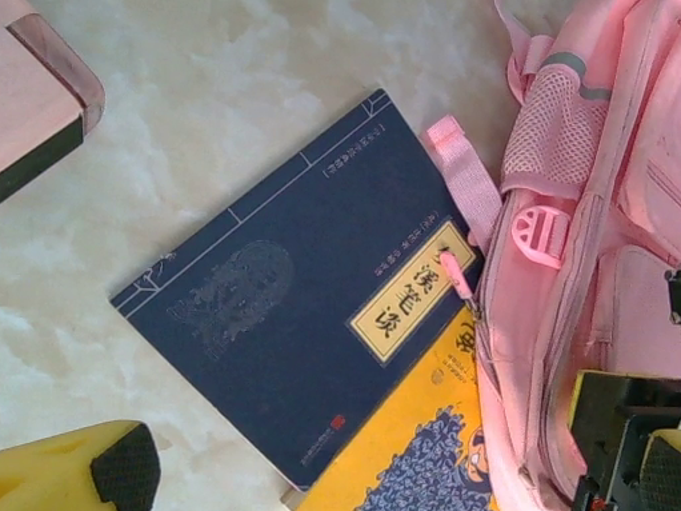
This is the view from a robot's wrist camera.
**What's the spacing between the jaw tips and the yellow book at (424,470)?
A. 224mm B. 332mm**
A

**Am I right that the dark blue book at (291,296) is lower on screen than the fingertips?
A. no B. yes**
A

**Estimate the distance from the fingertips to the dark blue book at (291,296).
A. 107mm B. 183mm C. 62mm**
B

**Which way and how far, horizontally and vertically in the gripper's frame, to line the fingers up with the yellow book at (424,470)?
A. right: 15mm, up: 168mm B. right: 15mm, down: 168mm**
B

